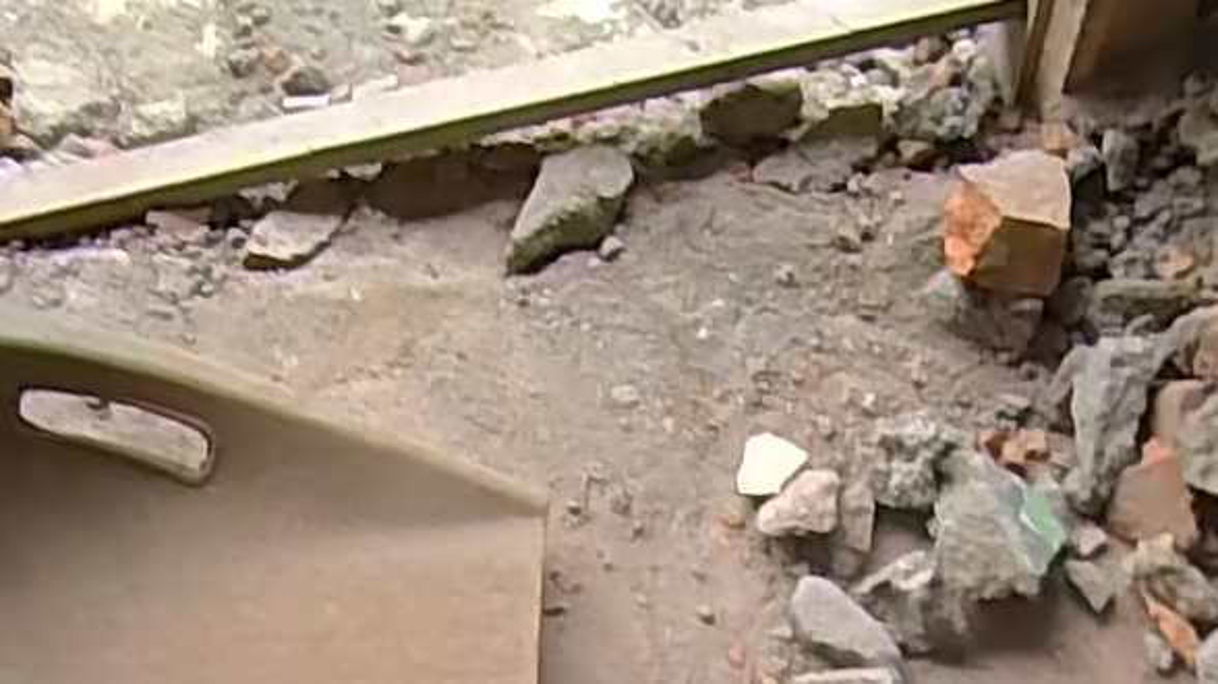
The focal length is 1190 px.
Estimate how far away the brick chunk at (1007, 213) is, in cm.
63.8
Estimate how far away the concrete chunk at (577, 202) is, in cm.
68.5
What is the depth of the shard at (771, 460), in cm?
61.3
